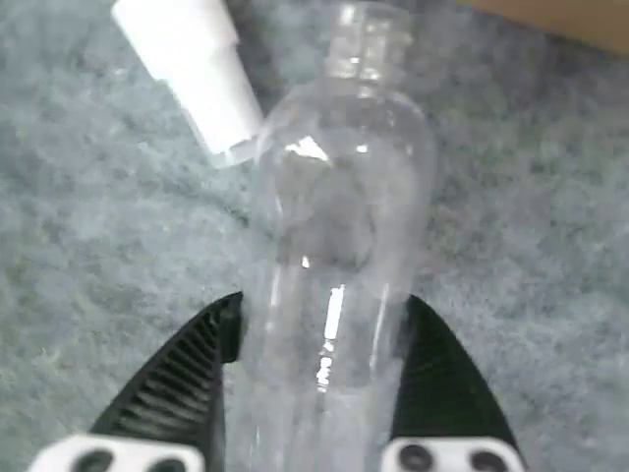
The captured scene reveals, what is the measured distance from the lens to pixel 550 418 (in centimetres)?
15.3

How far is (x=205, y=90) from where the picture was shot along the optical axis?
108mm

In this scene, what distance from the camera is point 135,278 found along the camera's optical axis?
14.2cm

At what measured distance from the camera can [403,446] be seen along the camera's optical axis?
7.8 cm

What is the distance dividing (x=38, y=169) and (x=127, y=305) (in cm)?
4.9

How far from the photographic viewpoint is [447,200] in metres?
0.131

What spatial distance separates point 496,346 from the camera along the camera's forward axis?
0.145 m

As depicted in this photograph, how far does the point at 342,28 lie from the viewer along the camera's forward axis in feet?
0.383

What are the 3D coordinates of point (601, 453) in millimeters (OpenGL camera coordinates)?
(99, -77, -157)

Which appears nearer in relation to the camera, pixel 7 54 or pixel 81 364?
pixel 7 54

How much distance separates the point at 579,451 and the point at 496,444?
0.353ft

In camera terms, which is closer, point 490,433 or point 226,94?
point 490,433

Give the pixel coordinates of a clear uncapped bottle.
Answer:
(339,197)

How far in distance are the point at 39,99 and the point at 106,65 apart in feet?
0.074

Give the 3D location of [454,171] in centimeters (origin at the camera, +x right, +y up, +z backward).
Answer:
(3.8, 1.9, -12.8)

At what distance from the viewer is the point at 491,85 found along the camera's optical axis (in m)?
0.120

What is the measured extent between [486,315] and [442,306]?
0.047 feet

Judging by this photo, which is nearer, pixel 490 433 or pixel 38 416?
pixel 490 433
